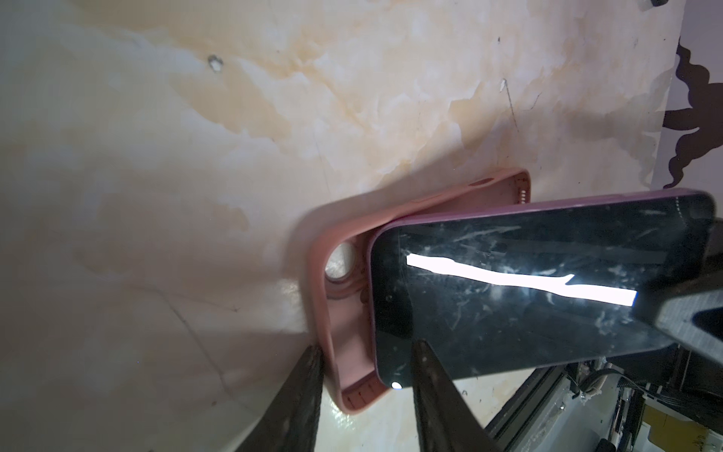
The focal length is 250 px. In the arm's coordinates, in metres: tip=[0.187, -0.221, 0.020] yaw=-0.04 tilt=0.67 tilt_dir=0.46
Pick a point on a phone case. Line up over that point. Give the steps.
Phone case: at (340, 295)
Spot straight below the gripper: (344, 341)
Gap right in the image ≈ -0.002 m
Gap up in the image ≈ 0.020 m
Image right, in the arm's axes = (cos(yaw), sin(yaw)) = (cos(-0.04), sin(-0.04)) = (0.999, -0.040)
Image up, in the arm's axes = (-sin(yaw), cos(yaw)) = (0.040, 0.999)
Move = gap right × image right + gap up × image up = -0.002 × (0.999, -0.040) + 0.020 × (0.040, 0.999) = (-0.001, 0.020) m
New position = tip + move = (0.187, -0.221) + (-0.001, 0.020) = (0.186, -0.201) m
Distance to move = √((-0.001)² + 0.020²) = 0.02002 m
Lined up already (within 0.02 m)? 0.02002 ≥ 0.02, so no
